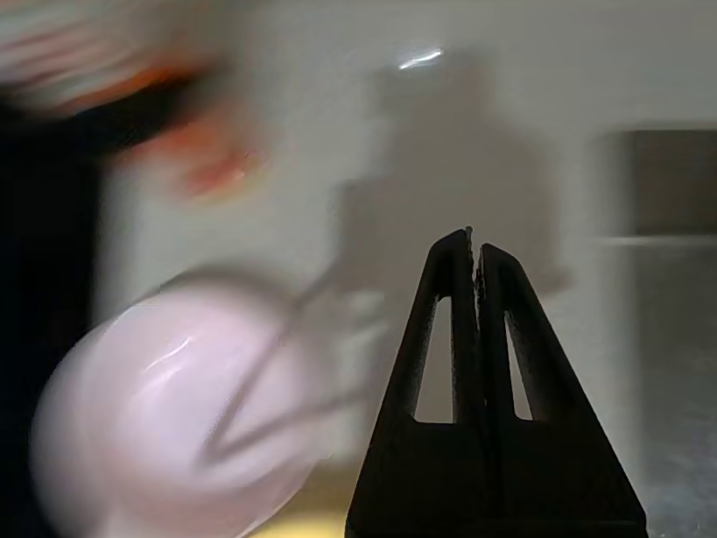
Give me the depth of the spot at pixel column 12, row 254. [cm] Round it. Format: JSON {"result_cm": 34}
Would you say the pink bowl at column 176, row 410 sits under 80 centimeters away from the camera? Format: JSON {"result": true}
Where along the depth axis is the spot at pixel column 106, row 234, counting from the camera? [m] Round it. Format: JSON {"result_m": 0.34}
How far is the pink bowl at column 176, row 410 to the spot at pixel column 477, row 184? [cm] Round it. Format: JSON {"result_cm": 21}
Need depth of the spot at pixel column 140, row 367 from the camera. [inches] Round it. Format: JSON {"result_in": 13}
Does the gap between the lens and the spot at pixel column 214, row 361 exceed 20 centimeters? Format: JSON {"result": true}
